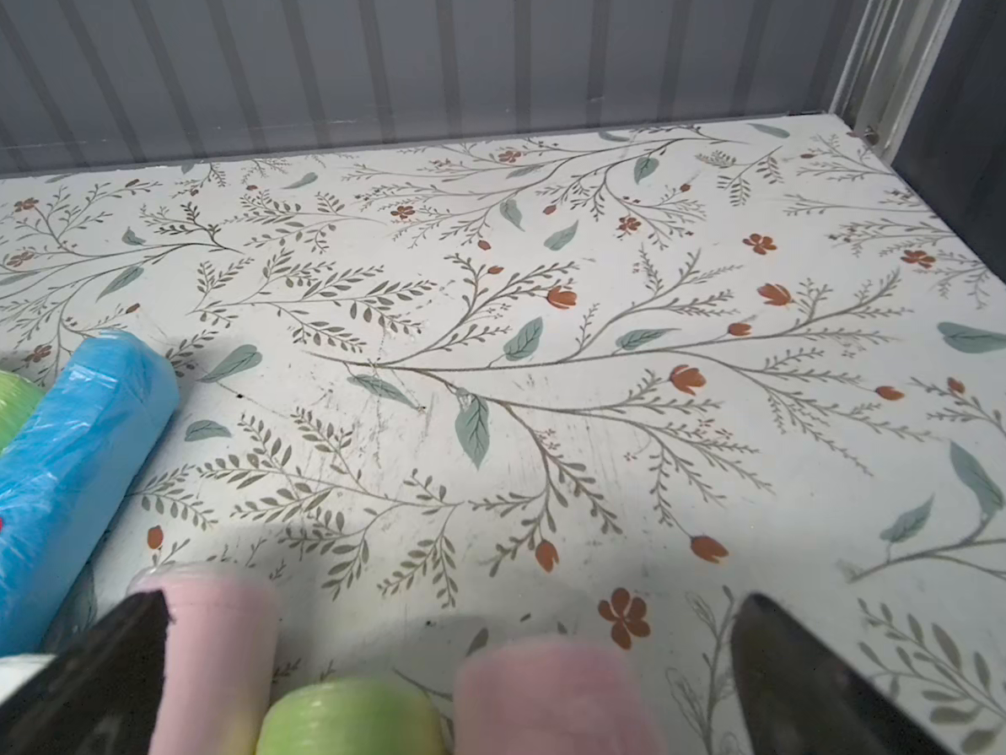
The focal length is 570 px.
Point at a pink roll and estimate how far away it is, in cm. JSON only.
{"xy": [560, 746], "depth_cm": 12.8}
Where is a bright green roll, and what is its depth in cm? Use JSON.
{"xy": [352, 746], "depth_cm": 13.5}
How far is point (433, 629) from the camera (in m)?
0.193
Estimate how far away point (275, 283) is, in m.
0.334
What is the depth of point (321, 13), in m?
0.412
